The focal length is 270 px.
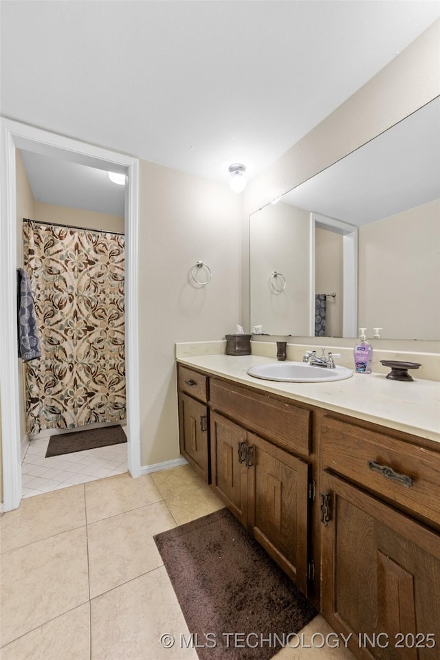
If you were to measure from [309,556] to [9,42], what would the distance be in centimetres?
232

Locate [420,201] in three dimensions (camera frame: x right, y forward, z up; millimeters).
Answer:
(854, 1157, 546)

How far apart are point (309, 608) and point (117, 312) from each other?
269 cm

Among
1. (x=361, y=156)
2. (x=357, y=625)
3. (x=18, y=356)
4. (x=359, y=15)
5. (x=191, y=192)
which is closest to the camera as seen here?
(x=357, y=625)

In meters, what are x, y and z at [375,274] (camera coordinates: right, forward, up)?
(0.75, 1.31, 0.27)

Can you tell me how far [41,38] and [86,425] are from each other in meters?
2.88

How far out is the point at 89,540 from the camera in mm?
1351

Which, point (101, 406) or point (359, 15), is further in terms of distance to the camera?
point (101, 406)

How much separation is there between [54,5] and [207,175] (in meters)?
1.23

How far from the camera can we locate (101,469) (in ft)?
6.65

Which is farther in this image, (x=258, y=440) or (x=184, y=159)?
(x=184, y=159)

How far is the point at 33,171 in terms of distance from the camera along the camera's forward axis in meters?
2.31

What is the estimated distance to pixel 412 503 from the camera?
63 cm

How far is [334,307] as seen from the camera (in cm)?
155

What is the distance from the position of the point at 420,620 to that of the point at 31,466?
2.42 m

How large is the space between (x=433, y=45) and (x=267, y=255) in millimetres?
1227

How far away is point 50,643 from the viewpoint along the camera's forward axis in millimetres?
901

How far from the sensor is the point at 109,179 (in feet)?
7.91

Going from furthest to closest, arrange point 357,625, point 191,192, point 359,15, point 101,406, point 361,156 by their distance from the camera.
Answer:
point 101,406, point 191,192, point 361,156, point 359,15, point 357,625

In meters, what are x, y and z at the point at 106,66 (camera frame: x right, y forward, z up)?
(-0.52, 1.25, 1.21)

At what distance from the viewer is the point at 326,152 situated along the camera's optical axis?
155cm

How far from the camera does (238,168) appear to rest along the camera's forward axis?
6.43 feet

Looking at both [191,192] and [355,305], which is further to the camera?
[191,192]
